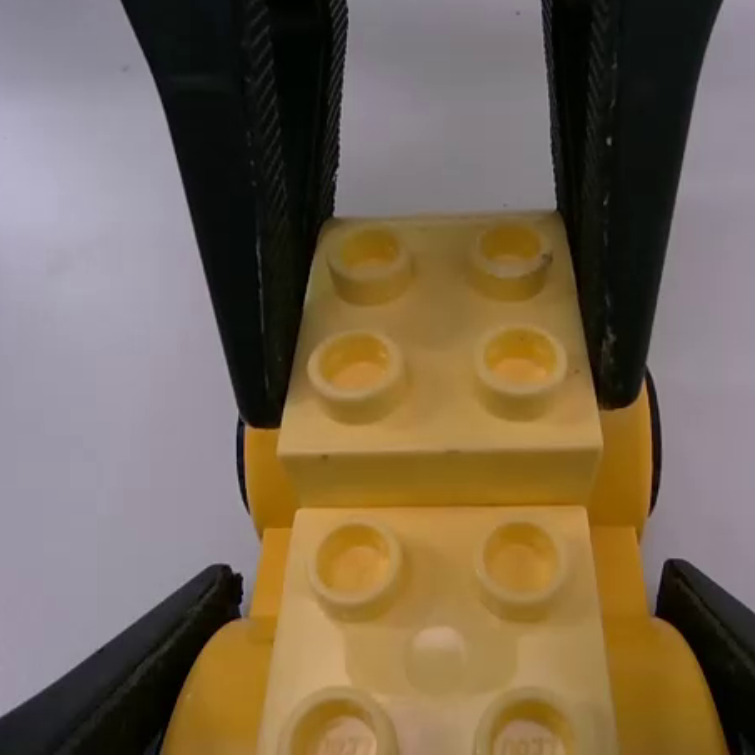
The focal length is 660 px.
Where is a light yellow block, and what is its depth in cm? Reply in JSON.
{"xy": [434, 622], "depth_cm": 6.2}
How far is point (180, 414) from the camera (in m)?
0.130
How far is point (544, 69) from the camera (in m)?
0.211
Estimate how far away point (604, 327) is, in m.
0.065
